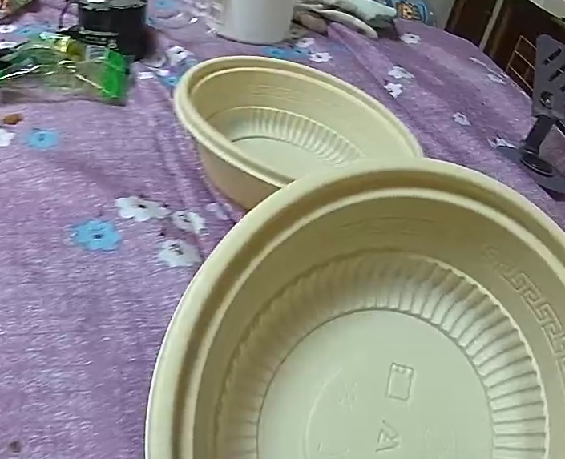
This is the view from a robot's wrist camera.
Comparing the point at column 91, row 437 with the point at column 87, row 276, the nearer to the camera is the point at column 91, row 437.
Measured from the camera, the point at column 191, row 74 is two hundred seventy-five millimetres away.
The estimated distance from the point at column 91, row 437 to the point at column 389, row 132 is two hundred forty-eight millimetres.
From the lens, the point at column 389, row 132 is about three hundred eleven millimetres away.
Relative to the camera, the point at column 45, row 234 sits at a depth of two hundred thirty millimetres.
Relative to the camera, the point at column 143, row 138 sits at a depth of three hundred six millimetres.
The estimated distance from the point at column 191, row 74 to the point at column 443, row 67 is three hundred seventy-eight millimetres.
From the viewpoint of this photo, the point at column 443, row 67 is five hundred forty-six millimetres away.
